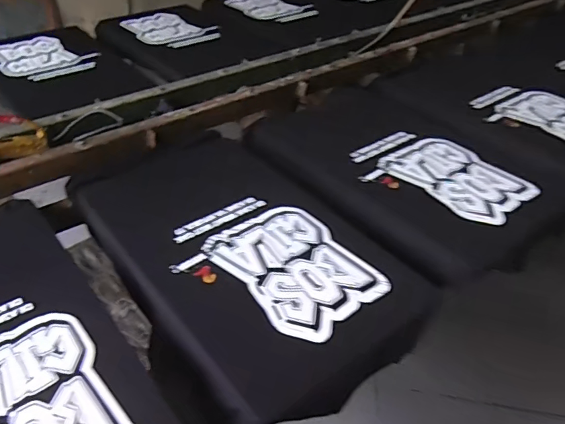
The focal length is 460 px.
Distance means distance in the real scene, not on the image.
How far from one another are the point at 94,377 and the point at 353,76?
1124 mm

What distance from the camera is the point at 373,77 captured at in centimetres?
147.8

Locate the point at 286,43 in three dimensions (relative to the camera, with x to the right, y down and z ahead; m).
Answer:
(0.000, -0.596, 1.699)

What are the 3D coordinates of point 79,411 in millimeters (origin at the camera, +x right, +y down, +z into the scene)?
(-264, 261, 559)

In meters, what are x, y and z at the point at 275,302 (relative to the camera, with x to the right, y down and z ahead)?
(-0.017, 0.148, 0.763)

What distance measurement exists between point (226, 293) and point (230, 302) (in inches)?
0.65

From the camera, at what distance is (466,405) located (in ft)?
6.418

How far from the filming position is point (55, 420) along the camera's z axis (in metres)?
0.545

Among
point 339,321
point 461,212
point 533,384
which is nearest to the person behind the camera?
point 339,321

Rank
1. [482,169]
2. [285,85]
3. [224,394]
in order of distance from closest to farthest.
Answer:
1. [224,394]
2. [482,169]
3. [285,85]

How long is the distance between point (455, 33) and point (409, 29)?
207 millimetres

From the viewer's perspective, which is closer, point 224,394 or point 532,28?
point 224,394

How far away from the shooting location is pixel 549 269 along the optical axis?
2123 millimetres

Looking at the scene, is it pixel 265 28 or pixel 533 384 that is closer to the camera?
pixel 265 28

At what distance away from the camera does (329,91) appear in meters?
1.344

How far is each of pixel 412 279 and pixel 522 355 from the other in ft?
5.191

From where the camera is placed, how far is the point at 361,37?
161.4 cm

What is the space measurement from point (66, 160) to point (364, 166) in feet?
2.187

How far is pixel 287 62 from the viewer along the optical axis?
144.2cm

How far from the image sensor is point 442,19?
181.7cm

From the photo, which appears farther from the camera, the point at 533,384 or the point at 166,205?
the point at 533,384

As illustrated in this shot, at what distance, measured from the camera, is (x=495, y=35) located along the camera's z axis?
1.873 m

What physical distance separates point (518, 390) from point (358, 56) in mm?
1576
